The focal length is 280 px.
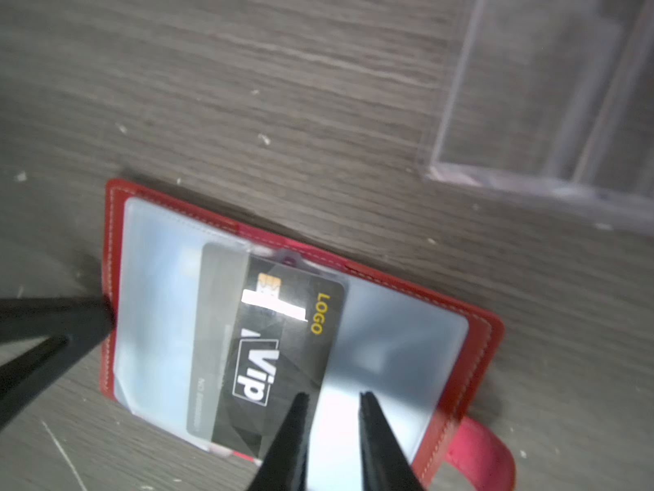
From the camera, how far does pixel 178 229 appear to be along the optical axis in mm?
104

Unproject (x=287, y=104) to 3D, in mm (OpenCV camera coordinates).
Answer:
(-13, -45, 95)

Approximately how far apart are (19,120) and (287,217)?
12.5 cm

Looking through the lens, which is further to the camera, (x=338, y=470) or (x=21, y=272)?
(x=21, y=272)

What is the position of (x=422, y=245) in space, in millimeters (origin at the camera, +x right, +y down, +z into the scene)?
(33, 0, 94)

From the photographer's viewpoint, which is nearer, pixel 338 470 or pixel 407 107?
pixel 407 107

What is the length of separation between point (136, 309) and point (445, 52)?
0.474 feet

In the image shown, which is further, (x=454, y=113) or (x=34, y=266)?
(x=34, y=266)

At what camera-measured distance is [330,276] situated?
97 mm

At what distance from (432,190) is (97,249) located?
0.145 m

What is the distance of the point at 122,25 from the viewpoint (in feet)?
0.338

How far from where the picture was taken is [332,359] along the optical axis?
3.97 inches

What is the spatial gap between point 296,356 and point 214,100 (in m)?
0.092

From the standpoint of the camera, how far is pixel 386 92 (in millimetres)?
87

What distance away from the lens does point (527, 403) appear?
0.319ft

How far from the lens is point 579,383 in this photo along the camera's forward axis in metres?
0.092

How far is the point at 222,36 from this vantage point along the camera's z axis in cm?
9.5

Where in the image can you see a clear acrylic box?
(575, 106)
